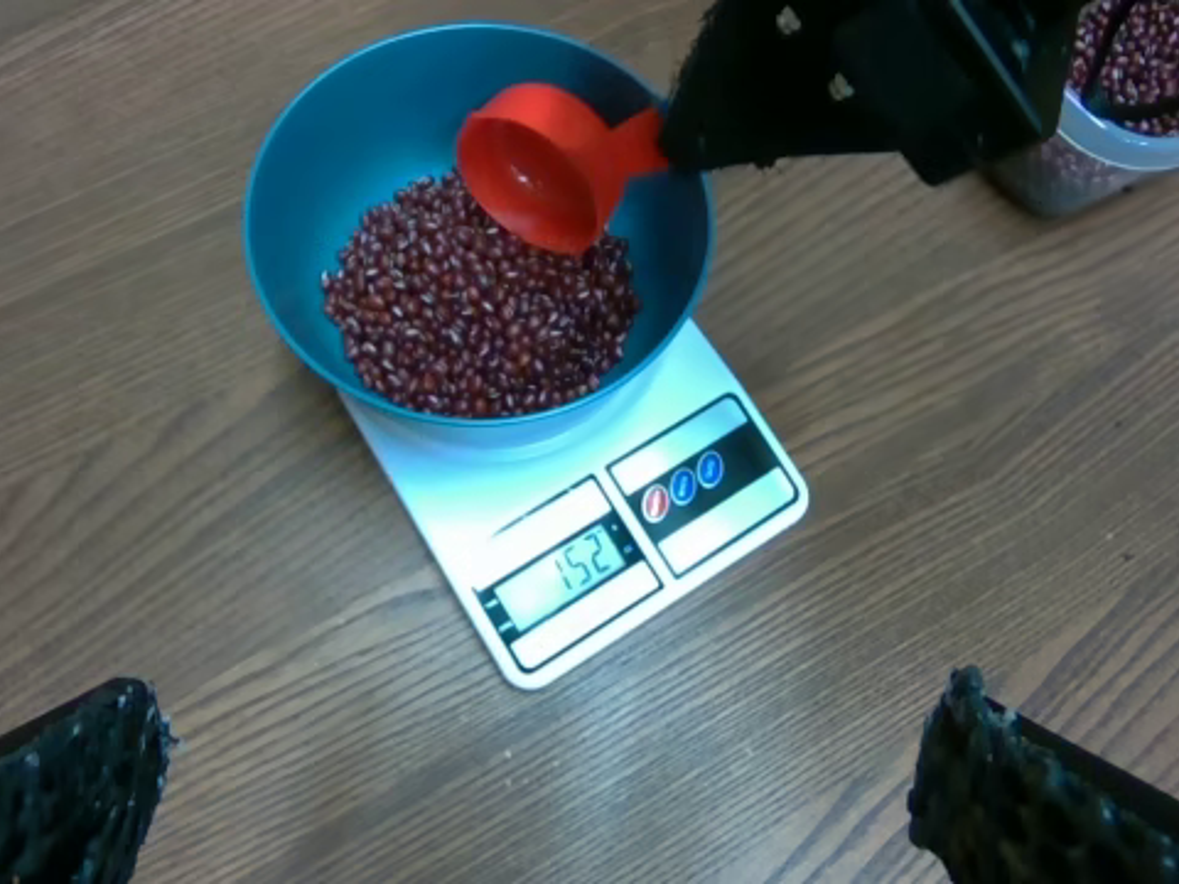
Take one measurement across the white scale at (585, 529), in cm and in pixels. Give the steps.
Actual size ≈ 15.1 cm
Edges: (432, 551), (731, 375)
Size in the image = √((731 - 432)² + (551 - 375)²) = 347 px
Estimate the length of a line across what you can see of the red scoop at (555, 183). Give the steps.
Actual size ≈ 5.8 cm
Edges: (541, 247), (575, 99)
Size in the image = √((575 - 541)² + (247 - 99)²) = 152 px
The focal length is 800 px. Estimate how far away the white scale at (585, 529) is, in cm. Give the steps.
Distance from the camera = focal length · actual size / size in the image = 800 · 15.1 / 347 = 34.8 cm
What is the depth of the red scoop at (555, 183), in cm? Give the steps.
Distance from the camera = focal length · actual size / size in the image = 800 · 5.8 / 152 = 30.5 cm
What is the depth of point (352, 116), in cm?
31.7
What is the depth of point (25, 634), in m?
0.33
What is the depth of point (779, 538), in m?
0.35
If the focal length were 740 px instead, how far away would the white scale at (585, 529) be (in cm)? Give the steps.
Distance from the camera = focal length · actual size / size in the image = 740 · 15.1 / 347 = 32.2 cm
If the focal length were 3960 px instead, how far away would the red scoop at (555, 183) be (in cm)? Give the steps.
Distance from the camera = focal length · actual size / size in the image = 3960 · 5.8 / 152 = 151.1 cm
